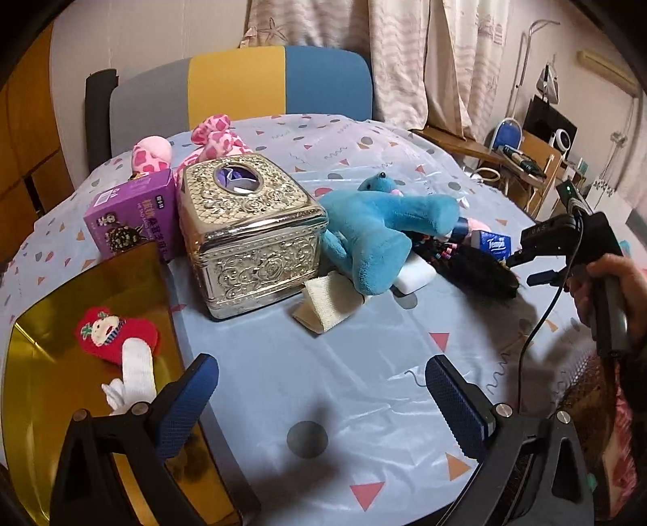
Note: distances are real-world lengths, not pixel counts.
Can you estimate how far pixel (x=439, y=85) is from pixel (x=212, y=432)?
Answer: 56.3 in
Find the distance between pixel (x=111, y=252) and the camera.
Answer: 8.7 in
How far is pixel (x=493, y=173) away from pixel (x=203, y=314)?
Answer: 49.6 in
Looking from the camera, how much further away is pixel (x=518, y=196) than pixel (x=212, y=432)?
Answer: 50.8 in
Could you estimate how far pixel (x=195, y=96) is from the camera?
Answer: 25.1 in
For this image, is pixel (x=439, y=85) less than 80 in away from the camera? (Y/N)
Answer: Y
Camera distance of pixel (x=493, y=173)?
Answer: 34.8 in
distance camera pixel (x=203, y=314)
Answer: 8.9 in
